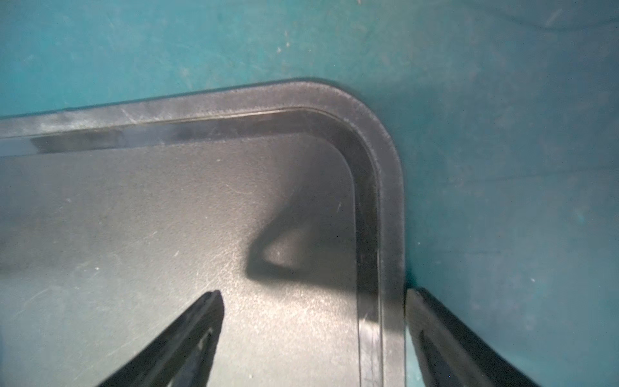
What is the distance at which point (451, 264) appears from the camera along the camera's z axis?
9.2 centimetres

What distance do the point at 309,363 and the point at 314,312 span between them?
27 millimetres

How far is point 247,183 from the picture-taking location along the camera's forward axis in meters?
0.103

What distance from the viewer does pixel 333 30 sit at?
0.294 feet

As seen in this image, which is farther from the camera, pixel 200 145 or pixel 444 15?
pixel 200 145

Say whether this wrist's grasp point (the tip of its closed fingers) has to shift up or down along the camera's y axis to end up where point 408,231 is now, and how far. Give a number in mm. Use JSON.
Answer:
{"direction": "up", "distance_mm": 33}

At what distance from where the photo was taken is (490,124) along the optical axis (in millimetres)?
84

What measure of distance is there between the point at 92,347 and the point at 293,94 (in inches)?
7.23

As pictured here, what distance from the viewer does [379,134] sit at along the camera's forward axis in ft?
0.292

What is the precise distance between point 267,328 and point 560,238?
0.431ft

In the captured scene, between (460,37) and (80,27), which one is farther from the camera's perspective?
(80,27)

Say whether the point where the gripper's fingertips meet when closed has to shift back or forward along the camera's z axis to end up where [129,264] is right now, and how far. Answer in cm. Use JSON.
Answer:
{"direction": "forward", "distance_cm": 2.6}

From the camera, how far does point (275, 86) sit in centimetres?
9.4

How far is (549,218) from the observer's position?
0.084 metres

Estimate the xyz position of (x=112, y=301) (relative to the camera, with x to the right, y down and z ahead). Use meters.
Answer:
(-0.114, 0.062, 0.125)

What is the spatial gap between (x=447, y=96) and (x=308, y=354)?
125 millimetres

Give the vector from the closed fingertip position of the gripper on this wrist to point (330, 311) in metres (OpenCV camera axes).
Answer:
(0.006, 0.004, 0.008)

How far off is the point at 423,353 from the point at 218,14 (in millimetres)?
158

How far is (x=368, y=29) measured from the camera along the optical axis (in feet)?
0.286

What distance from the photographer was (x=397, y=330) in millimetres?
97

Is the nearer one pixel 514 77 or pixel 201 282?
pixel 514 77

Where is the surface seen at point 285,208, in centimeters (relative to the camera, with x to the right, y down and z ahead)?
(-1.0, 0.9, 10.1)

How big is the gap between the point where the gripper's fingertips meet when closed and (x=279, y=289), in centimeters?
2.3

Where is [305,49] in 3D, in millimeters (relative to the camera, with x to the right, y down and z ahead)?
(-1, -55, 92)

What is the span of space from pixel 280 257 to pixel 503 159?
101 mm
